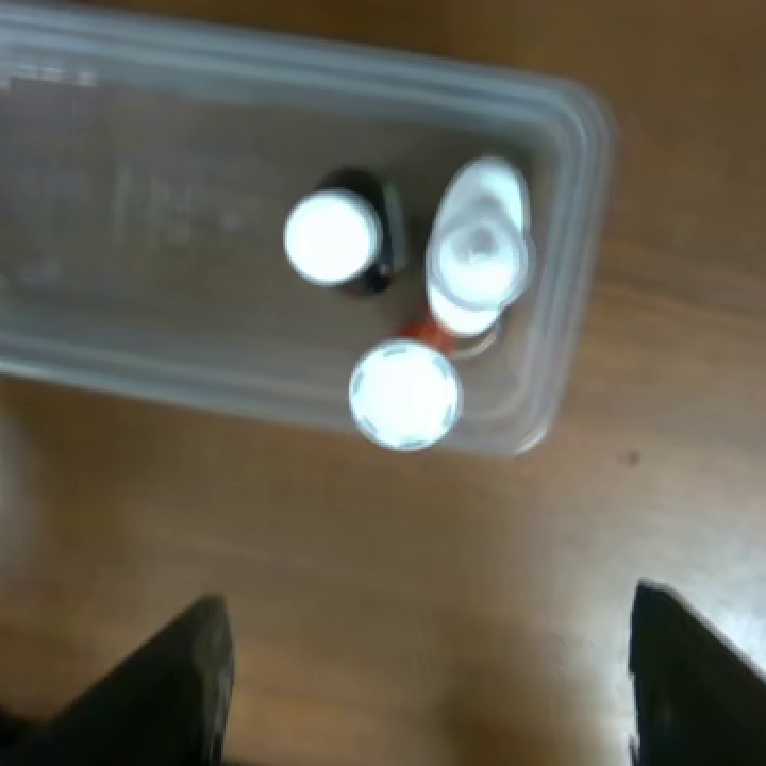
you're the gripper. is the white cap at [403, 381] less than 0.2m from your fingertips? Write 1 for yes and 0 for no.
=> 1
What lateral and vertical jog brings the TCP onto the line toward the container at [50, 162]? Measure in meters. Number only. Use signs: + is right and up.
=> -0.183, 0.027
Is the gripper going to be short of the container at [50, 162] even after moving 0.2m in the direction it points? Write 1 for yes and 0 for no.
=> 1
